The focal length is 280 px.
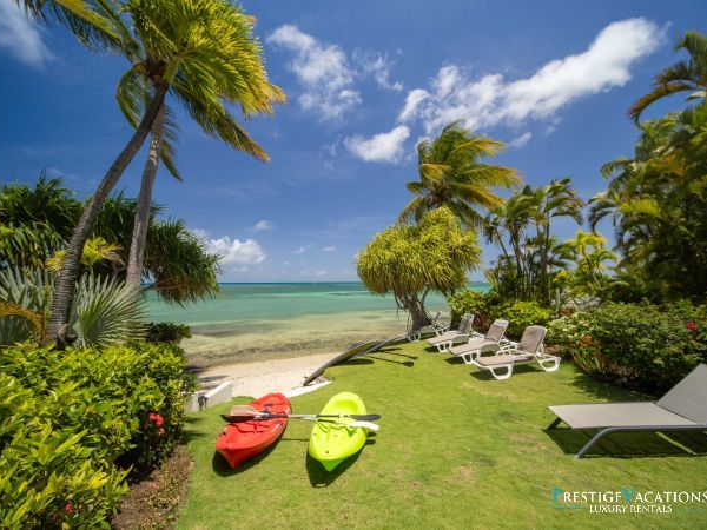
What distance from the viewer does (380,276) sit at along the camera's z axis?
1362cm

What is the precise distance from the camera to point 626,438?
424cm

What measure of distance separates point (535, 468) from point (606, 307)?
5019mm

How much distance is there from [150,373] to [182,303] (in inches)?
293

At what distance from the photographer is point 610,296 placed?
922 centimetres

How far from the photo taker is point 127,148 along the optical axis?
5565 mm

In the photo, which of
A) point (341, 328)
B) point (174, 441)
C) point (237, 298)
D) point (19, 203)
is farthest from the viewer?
point (237, 298)

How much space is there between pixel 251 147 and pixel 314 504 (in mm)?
9406

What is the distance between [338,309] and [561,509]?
119 feet

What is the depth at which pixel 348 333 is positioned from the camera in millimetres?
20670

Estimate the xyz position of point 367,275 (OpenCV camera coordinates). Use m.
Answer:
(0.69, 0.50, 14.08)

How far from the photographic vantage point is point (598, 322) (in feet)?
21.0

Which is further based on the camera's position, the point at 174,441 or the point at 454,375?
the point at 454,375

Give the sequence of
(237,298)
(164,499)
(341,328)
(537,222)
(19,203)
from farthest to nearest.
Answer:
(237,298)
(341,328)
(537,222)
(19,203)
(164,499)

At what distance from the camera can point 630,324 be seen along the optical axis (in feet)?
18.9

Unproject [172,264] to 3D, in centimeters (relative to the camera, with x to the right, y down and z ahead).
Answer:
(-605, -1, 953)

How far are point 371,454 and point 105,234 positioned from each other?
9689 millimetres

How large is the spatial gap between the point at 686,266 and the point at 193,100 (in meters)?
14.1

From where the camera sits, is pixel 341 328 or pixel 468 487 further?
pixel 341 328

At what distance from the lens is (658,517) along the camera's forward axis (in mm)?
2900

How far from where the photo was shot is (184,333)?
430 inches

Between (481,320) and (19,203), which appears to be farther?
(481,320)

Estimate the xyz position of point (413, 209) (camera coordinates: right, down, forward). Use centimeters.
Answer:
(369, -345, 1756)
